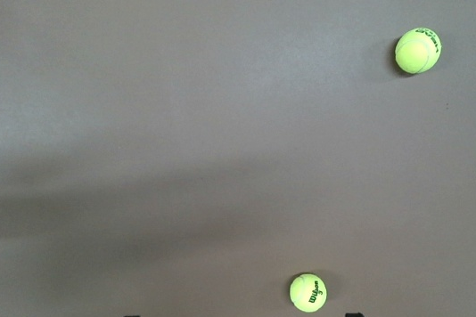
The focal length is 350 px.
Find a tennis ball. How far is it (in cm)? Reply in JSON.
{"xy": [418, 49], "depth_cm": 52.0}
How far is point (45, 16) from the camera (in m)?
0.556
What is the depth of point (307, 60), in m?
0.576
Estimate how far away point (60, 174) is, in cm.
62.0
